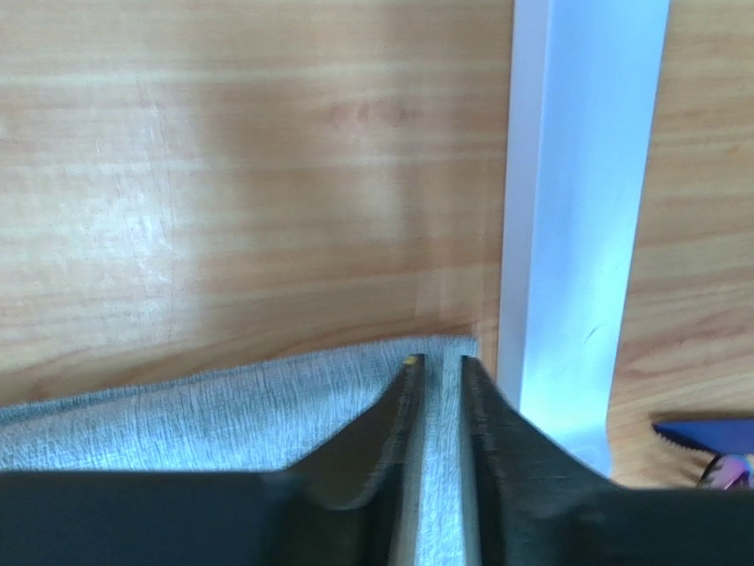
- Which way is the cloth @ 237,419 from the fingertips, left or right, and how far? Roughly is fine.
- Left by 5 cm
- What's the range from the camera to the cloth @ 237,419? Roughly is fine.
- ~15 cm
